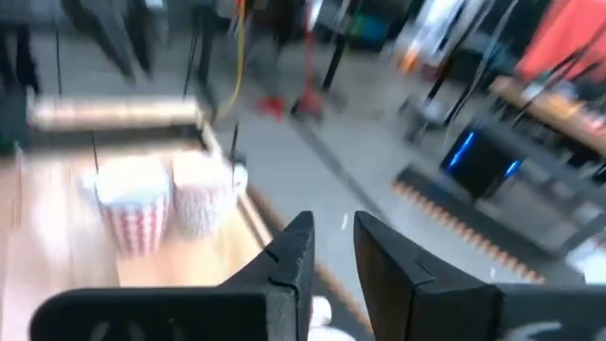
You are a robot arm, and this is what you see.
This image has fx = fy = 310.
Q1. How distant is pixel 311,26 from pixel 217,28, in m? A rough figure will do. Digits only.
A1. 0.8

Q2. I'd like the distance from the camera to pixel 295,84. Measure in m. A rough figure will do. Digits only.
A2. 3.4

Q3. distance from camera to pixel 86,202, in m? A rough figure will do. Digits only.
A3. 0.5

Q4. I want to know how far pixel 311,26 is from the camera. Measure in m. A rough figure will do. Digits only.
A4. 2.5

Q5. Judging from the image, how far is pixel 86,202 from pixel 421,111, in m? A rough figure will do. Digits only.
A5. 3.7

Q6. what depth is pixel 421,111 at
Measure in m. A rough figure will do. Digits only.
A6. 3.7

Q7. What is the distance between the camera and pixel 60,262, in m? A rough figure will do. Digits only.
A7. 0.4

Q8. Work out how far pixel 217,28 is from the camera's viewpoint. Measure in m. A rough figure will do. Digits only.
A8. 2.5

